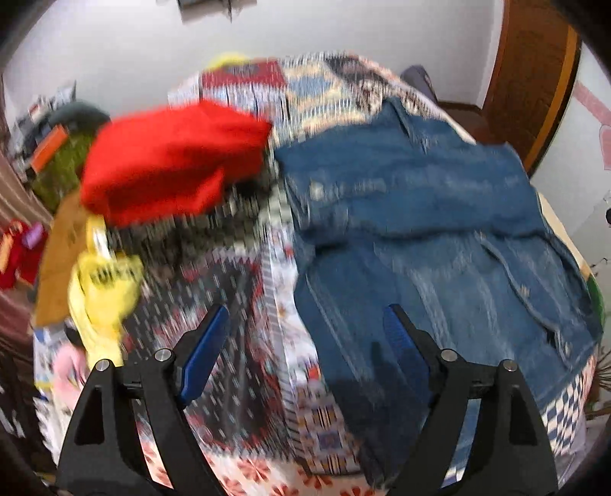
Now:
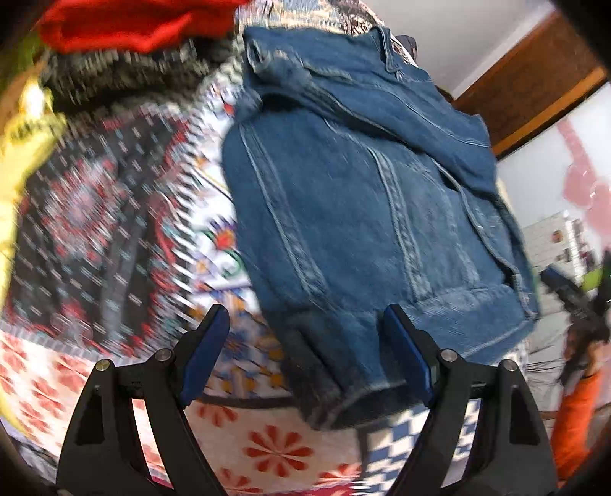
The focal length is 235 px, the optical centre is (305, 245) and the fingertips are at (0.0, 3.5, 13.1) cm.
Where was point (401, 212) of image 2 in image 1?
[443, 330]
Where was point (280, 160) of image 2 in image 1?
[343, 303]
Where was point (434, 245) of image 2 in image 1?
[473, 347]
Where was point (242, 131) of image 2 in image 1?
[308, 280]
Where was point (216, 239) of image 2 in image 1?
[307, 374]
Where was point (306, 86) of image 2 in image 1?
[348, 224]
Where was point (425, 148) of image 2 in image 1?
[465, 226]
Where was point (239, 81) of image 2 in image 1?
[289, 217]
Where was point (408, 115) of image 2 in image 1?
[442, 200]
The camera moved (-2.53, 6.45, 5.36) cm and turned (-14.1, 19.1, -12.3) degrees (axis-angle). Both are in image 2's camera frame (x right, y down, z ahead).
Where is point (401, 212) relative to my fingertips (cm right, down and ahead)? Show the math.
Same point in image 1: (443, 330)
Lens distortion: too large to triangulate
Estimated depth ~ 15.3 cm
Right of the camera ~ 6.7 cm
Down from the camera ~ -2.3 cm
From the fingertips = (right, down, depth) - fingertips = (6.7, -2.3, 15.3) - (0.0, 3.5, 13.1) = (6.7, -5.8, 2.2) cm
Between the fingers? no
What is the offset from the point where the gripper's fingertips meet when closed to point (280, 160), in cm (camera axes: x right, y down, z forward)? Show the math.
Same point in image 1: (343, 303)
Lens distortion: too large to triangulate
Estimated depth ~ 15.0 cm
Right of the camera ~ -1.7 cm
Down from the camera ~ -5.8 cm
From the fingertips = (right, down, depth) - fingertips = (-1.7, -5.8, 15.0) - (0.0, 3.5, 13.1) = (-1.7, -9.3, 1.9) cm
Between the fingers? no
